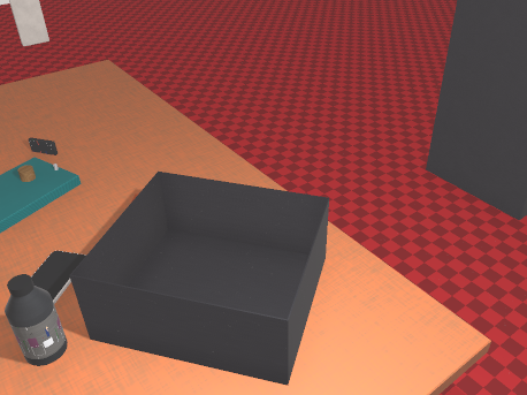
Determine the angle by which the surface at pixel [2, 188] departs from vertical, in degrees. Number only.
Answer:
90
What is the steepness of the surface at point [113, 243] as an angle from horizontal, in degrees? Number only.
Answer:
90
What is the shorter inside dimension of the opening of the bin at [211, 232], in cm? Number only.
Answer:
26.6
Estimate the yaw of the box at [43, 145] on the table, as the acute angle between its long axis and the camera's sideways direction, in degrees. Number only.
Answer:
17
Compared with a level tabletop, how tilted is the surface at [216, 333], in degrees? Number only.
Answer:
90
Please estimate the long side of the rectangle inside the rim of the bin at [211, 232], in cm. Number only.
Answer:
30.6
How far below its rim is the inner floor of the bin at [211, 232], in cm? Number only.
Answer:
13.2
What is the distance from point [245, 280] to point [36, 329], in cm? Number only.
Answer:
32.7
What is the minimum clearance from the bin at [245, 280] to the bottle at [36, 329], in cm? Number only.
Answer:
3.2
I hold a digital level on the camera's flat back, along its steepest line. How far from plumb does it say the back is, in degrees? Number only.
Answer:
36
